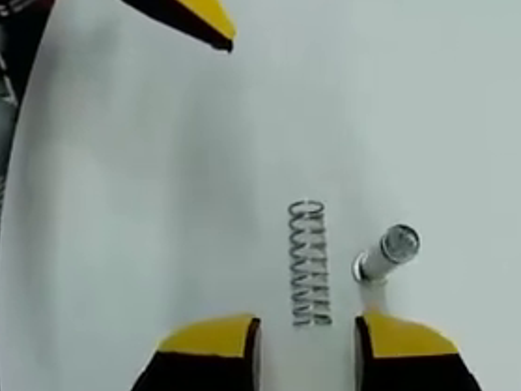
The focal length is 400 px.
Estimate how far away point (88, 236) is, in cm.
17.1
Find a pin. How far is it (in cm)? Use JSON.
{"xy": [387, 253], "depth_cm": 11.0}
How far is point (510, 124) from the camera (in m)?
0.191
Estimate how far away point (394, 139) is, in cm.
18.9
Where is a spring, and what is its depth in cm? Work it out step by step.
Position in the image: (309, 260)
Opposite edges: (304, 200), (312, 324)
Size in the image = sqrt((312 - 304)**2 + (324 - 200)**2) = 124 px
Physical size ~ 5.5 cm
Depth = focal length * physical size / size in the image = 400 * 5.5 / 124 = 17.7 cm
